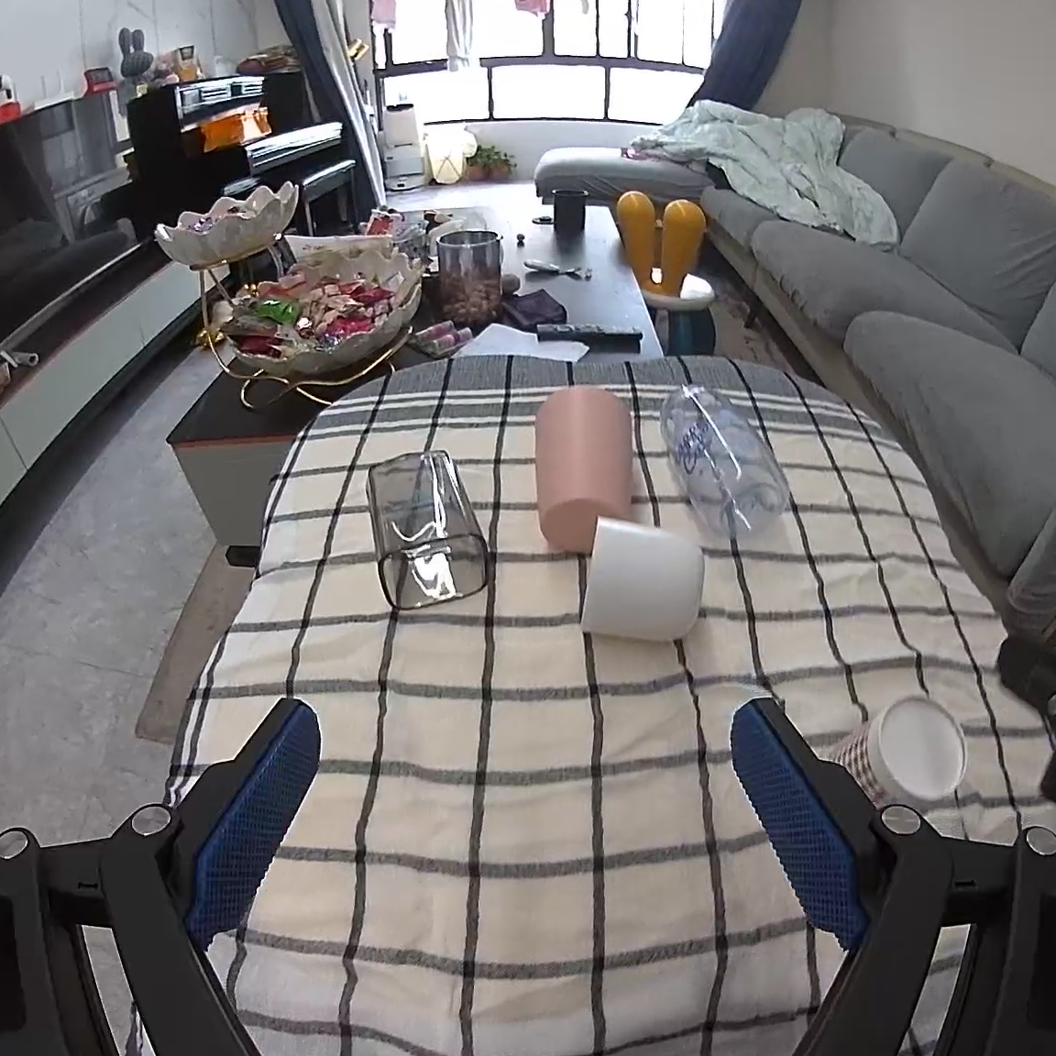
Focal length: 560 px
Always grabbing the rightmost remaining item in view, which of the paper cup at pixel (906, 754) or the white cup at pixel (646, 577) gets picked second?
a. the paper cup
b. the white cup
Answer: b
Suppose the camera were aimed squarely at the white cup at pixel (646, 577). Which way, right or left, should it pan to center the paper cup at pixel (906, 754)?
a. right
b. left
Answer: a
